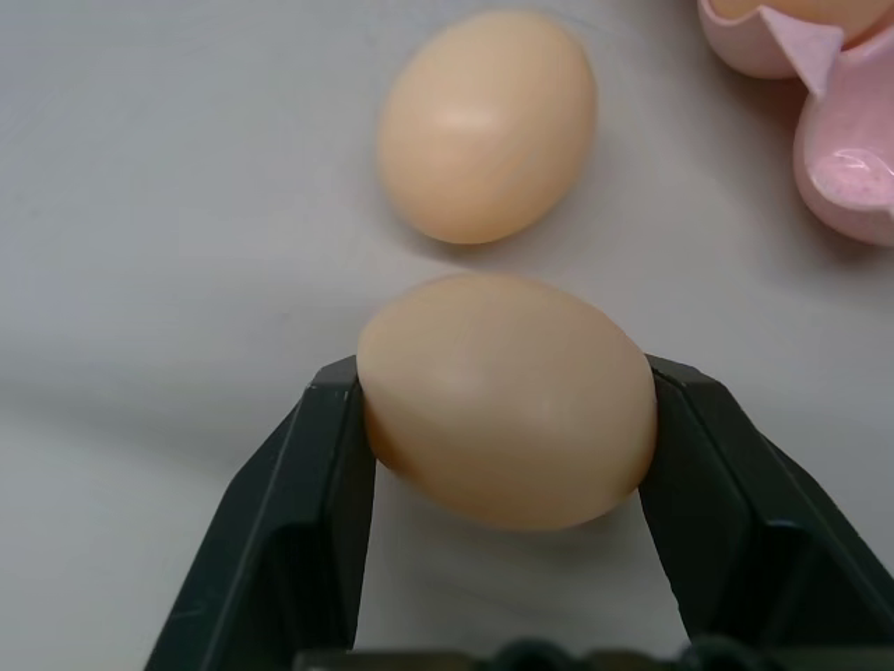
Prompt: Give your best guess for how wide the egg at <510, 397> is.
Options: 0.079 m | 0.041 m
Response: 0.041 m

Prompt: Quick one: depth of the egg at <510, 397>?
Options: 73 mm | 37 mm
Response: 73 mm

